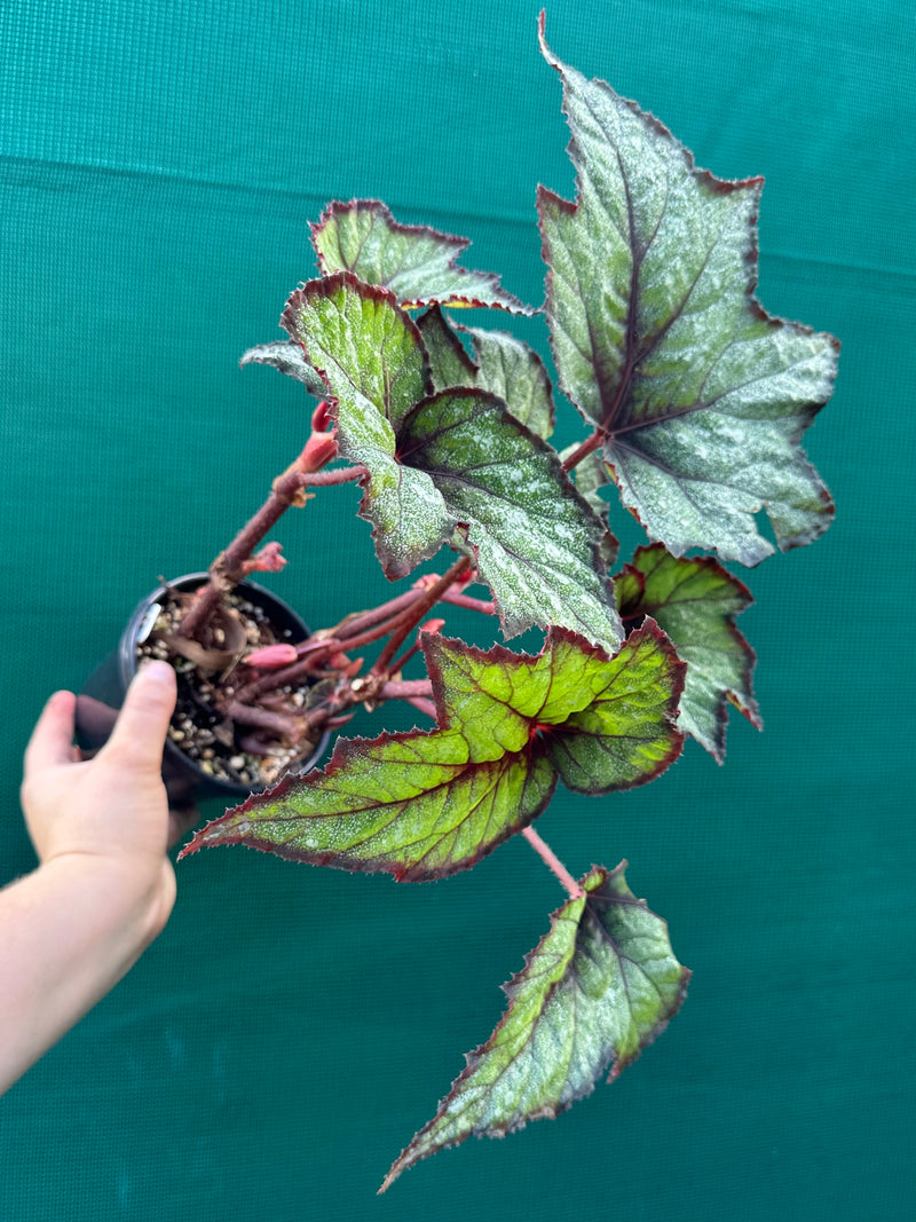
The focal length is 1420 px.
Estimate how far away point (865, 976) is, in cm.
96.3
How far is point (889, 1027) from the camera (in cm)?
96.6
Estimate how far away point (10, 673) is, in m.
0.794
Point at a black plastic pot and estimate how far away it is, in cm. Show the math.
Position in the image: (125, 669)
Edges: (95, 749), (267, 590)
Apparent size = √((267 - 95)² + (749 - 590)²) = 234 px
Real size ≈ 11.9 cm
Depth = focal length · real size / apparent size = 1420 · 11.9 / 234 = 72.2 cm
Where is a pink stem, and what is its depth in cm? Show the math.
Position in the image: (552, 861)
Edges: (524, 827), (579, 896)
Apparent size = √((579 - 524)² + (896 - 827)²) = 88 px
Real size ≈ 3.7 cm
Depth = focal length · real size / apparent size = 1420 · 3.7 / 88 = 59.7 cm
